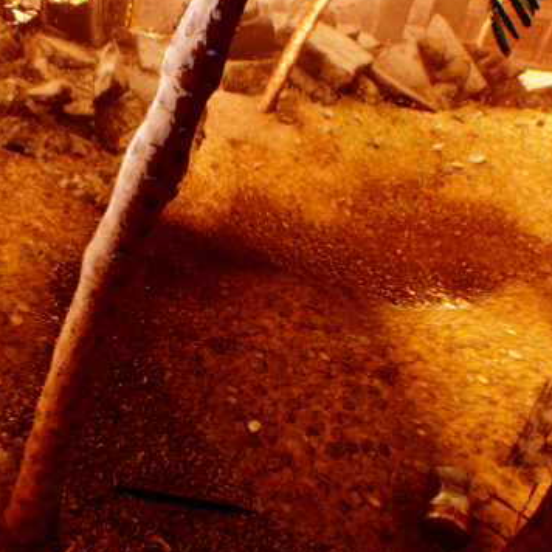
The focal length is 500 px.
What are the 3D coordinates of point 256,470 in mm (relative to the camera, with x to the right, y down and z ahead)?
(-290, 2759, 6775)

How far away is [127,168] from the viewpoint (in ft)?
10.9

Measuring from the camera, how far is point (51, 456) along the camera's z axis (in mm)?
3830

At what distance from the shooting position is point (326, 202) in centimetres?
1388

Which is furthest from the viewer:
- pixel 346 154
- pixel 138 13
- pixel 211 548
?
pixel 138 13

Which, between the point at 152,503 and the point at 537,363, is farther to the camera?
the point at 537,363

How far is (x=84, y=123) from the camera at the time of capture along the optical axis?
11.2 meters

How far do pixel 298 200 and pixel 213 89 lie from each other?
10.3 metres

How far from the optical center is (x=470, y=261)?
1433 cm

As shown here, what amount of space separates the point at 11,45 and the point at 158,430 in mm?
11115

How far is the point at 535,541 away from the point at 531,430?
24.4ft

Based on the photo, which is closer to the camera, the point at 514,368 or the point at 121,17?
the point at 514,368

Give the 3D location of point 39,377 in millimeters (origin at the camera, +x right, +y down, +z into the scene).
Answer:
(-3232, 1380, 6234)

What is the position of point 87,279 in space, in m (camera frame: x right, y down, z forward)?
(-1.38, 0.03, 3.47)

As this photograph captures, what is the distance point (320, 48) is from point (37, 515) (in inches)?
594

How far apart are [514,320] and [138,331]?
9.24 m

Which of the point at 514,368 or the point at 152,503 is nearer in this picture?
the point at 152,503

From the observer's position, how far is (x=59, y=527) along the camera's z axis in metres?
4.47

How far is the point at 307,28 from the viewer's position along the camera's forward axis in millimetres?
12873

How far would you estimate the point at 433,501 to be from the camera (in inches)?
255

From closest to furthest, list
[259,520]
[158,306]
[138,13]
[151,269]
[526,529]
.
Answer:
[526,529]
[259,520]
[158,306]
[151,269]
[138,13]

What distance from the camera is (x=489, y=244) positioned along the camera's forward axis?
47.7 feet

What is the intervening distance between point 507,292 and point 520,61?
34057 mm
